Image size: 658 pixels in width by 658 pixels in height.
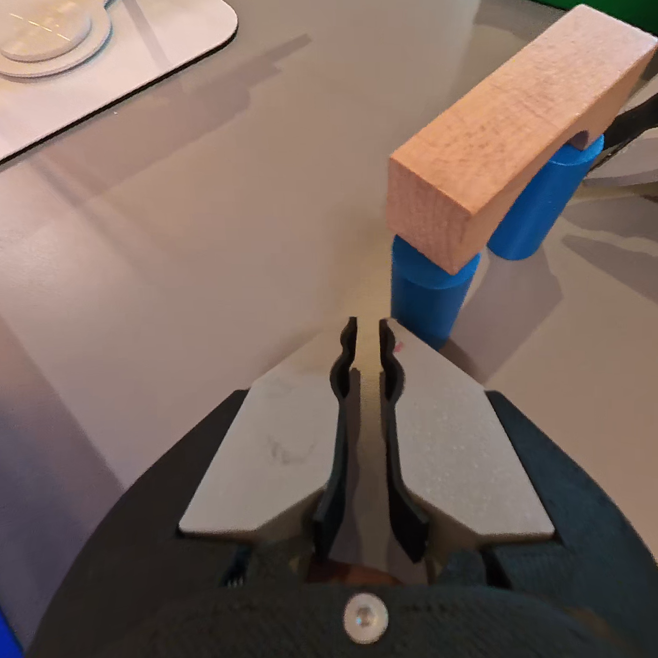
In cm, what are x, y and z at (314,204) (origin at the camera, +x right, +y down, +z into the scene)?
(-0.7, -6.8, 21.8)

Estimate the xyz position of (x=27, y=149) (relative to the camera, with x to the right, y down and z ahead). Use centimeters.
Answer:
(-18.3, -10.9, 26.3)

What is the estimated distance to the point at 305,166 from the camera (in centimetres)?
23.1

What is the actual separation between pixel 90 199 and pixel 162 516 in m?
0.23

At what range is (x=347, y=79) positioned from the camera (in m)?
0.26

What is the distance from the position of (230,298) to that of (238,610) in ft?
0.53

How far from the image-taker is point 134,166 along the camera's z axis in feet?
0.81

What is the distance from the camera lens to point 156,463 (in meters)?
0.08

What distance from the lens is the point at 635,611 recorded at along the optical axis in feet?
0.15

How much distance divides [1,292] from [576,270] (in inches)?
11.62

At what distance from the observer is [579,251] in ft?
0.60

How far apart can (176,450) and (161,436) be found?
0.10 metres

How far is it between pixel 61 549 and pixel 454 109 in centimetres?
21.3

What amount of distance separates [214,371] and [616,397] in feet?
0.60

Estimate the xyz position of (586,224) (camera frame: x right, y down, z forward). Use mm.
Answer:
(136, -55, 190)

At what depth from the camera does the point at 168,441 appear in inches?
6.74

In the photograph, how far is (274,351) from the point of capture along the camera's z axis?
0.18 metres

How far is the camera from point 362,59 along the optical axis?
266 millimetres
